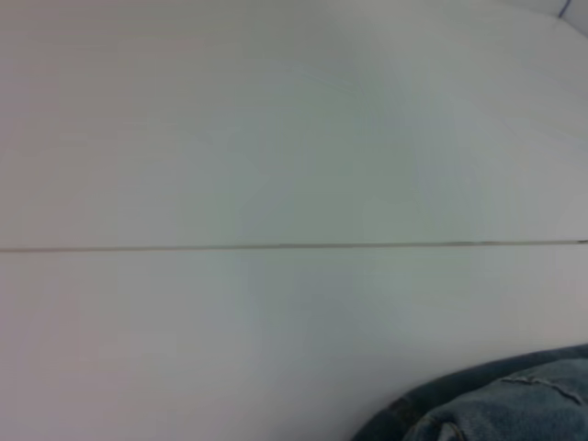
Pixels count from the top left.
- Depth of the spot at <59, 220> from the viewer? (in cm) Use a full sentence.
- The spot at <59, 220> is at a depth of 32.7 cm.
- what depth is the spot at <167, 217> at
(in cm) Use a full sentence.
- Measured from the camera, the spot at <167, 217> is 35.5 cm away.
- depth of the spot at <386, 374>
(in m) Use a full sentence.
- The depth of the spot at <386, 374> is 0.313 m.
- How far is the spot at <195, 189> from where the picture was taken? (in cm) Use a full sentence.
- Seen from the camera, the spot at <195, 189> lies at a depth of 38.2 cm.
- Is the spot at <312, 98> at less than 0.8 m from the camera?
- yes
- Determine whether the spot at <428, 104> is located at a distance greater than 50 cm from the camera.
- yes
